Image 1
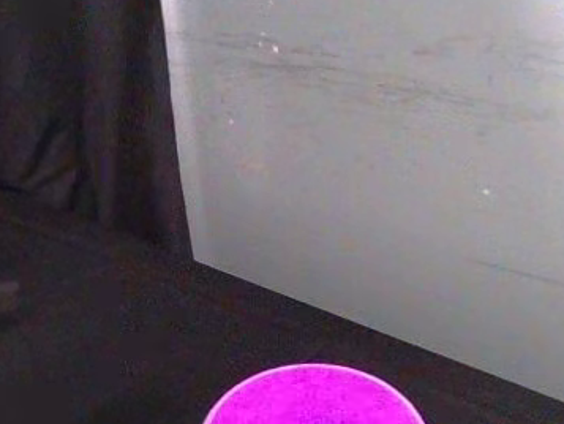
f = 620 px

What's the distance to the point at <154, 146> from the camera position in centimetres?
95.9 cm
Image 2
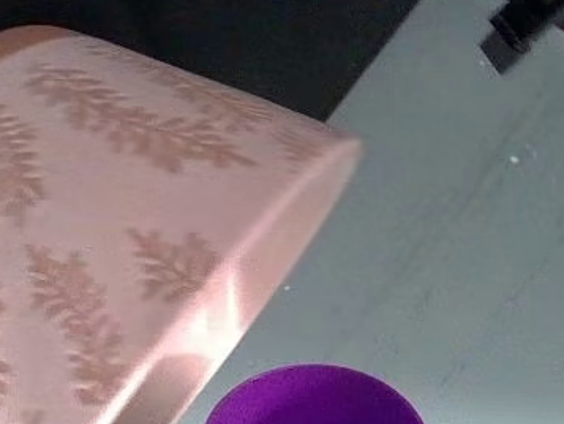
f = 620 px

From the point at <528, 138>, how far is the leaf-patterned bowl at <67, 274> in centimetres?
84.0 cm
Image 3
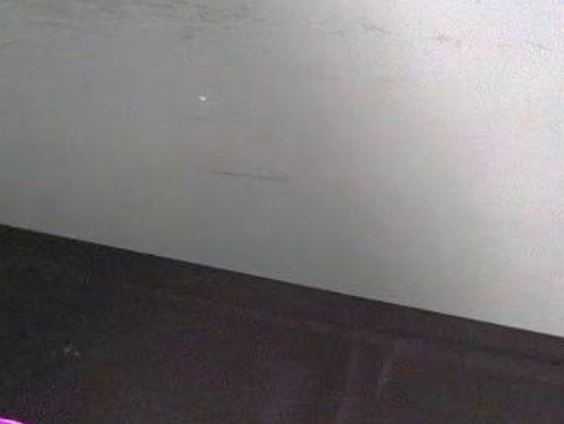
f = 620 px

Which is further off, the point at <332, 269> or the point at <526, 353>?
the point at <332, 269>
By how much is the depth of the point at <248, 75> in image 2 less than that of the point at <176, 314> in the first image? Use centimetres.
24.2 cm
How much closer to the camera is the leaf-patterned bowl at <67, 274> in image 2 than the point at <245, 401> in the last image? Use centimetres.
23.4 cm
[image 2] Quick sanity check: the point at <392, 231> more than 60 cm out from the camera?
yes
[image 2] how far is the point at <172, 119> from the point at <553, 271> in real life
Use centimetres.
79.3 cm
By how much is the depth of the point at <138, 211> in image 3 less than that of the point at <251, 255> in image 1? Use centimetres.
18.4 cm
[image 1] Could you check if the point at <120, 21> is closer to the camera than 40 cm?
no
